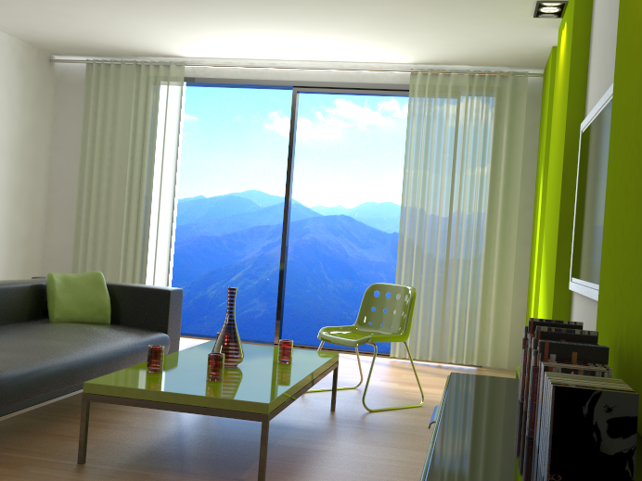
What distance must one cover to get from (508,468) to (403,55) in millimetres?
5692

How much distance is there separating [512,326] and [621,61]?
4.63 meters

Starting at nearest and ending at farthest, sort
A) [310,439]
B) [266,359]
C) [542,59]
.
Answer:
[310,439] < [266,359] < [542,59]

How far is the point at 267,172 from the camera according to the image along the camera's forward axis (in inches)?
545

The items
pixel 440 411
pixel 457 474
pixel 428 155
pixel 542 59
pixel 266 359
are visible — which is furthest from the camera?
pixel 428 155

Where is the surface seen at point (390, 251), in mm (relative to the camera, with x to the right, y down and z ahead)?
(1147, 184, 13670)

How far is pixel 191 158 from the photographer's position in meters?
13.5

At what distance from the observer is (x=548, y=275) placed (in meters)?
5.20

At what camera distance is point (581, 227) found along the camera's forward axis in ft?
14.0

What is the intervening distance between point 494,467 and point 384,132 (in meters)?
12.3

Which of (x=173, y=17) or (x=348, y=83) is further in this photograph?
(x=348, y=83)

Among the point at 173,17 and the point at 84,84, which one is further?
the point at 84,84

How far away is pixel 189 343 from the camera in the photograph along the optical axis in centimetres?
743

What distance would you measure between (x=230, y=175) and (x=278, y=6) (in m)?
8.10

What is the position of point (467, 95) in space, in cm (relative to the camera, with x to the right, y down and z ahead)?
(127, -126, 719)

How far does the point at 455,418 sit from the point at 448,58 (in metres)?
5.32

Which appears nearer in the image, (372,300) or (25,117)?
(372,300)

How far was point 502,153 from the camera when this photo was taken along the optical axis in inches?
282

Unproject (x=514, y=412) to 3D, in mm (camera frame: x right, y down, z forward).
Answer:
(531, 474, 2268)

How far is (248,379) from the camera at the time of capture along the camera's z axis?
381cm

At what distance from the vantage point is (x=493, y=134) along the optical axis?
7.16 m

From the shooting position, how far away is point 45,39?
7335 mm

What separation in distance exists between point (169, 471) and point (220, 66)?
4.93 meters
